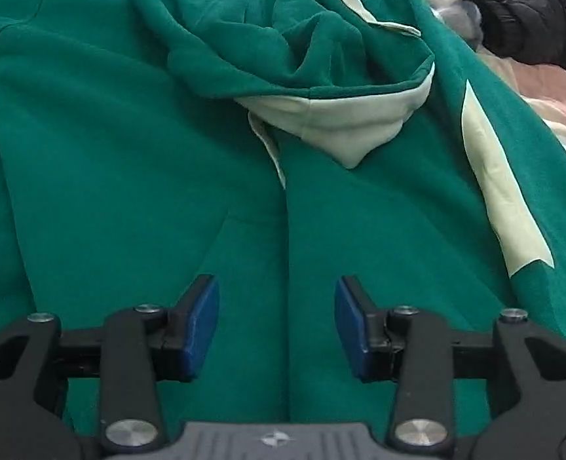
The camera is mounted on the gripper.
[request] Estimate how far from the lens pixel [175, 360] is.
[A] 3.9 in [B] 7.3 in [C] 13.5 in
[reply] [A]
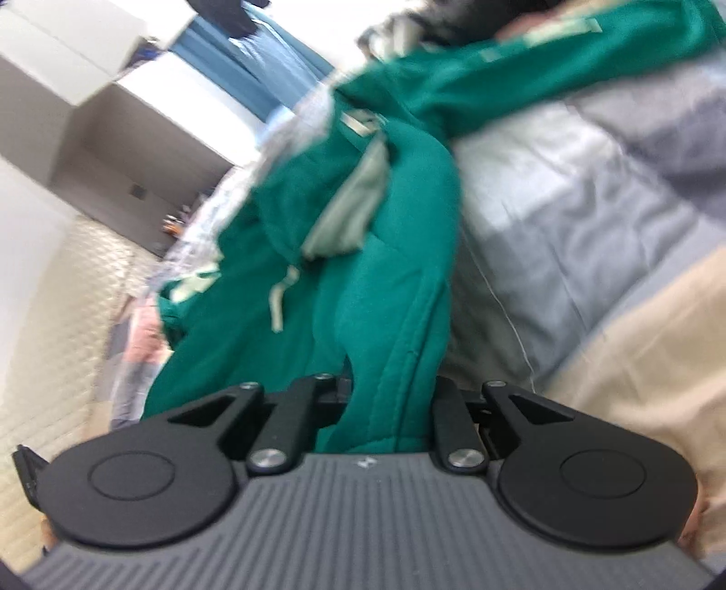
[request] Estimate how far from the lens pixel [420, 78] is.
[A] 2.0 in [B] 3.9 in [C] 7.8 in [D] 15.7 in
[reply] [D]
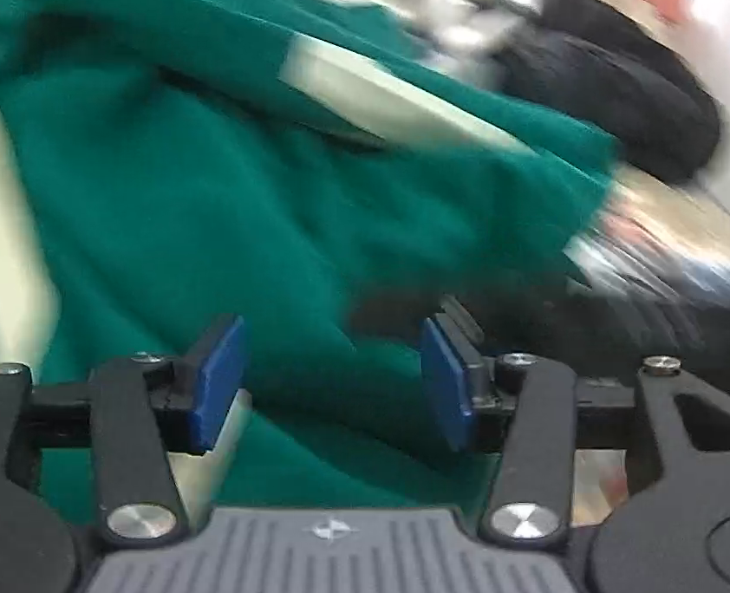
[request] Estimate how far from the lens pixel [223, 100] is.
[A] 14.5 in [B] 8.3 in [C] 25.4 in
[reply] [A]
